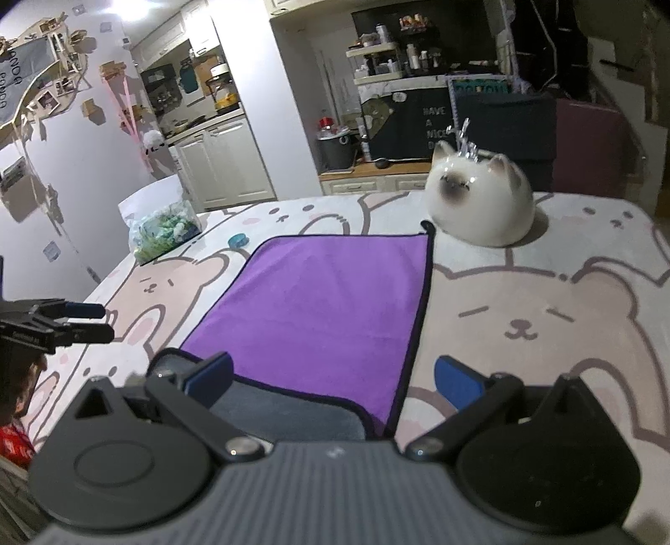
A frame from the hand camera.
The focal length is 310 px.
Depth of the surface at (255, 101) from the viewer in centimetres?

195.0

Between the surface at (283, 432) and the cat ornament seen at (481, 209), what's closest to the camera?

surface at (283, 432)

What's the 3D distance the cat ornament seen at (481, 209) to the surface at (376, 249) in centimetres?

15.7

